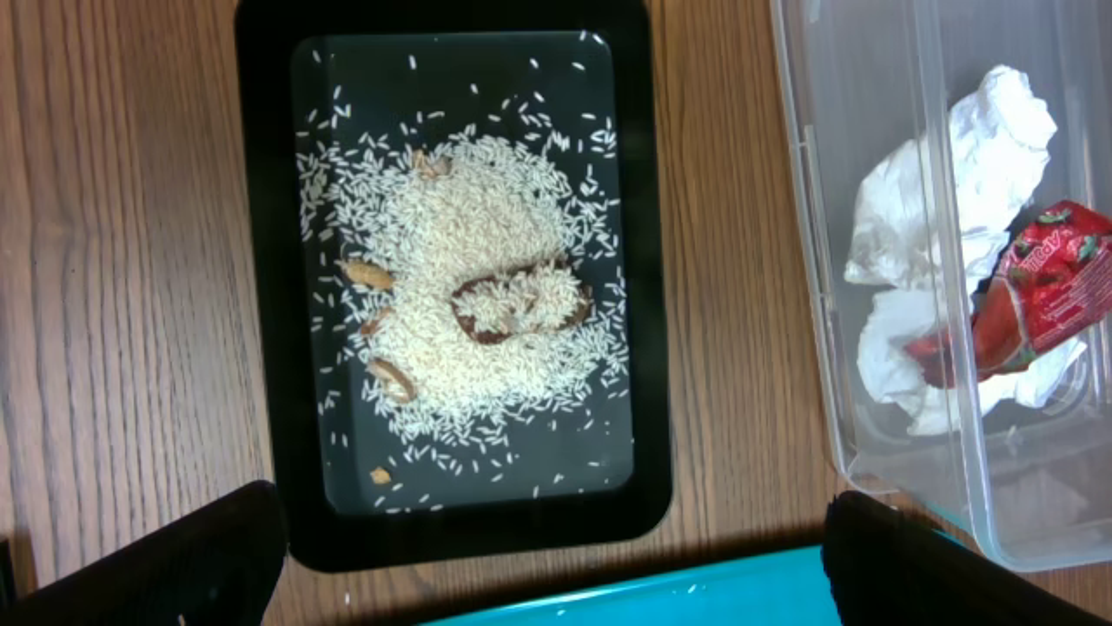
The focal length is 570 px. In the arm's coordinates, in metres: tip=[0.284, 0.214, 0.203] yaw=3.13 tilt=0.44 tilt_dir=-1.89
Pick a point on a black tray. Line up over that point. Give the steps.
Black tray: pixel (608, 503)
Spot straight below the gripper: (500, 365)
Offset right in the picture ≈ 0.061 m
Offset up in the picture ≈ -0.077 m
Picture right, in the arm's axes = (cos(yaw), sin(yaw)) = (cos(3.13), sin(3.13)) = (-1.000, 0.012)
Picture up, in the arm's axes = (-sin(yaw), cos(yaw)) = (-0.012, -1.000)
Move = offset right × picture right + offset up × picture up = 0.061 × (-1.000, 0.012) + (-0.077) × (-0.012, -1.000) = (-0.060, 0.078) m
New position = tip + move = (0.284, 0.214) + (-0.060, 0.078) = (0.224, 0.292) m
Distance to move = √((-0.060)² + 0.078²) = 0.098 m
Lined up before moving (within 0.02 m)? 0.098 ≥ 0.02, so no
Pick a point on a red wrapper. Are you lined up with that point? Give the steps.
Red wrapper: pixel (1048, 301)
Spot straight below the gripper: (500, 365)
Offset right in the picture ≈ 0.293 m
Offset up in the picture ≈ 0.037 m
Picture right, in the arm's axes = (cos(yaw), sin(yaw)) = (cos(3.13), sin(3.13)) = (-1.000, 0.012)
Picture up, in the arm's axes = (-sin(yaw), cos(yaw)) = (-0.012, -1.000)
Move = offset right × picture right + offset up × picture up = 0.293 × (-1.000, 0.012) + 0.037 × (-0.012, -1.000) = (-0.293, -0.033) m
New position = tip + move = (0.284, 0.214) + (-0.293, -0.033) = (-0.009, 0.181) m
Distance to move = √((-0.293)² + (-0.033)²) = 0.295 m
Lined up (within 0.02 m)? 0.295 ≥ 0.02, so no
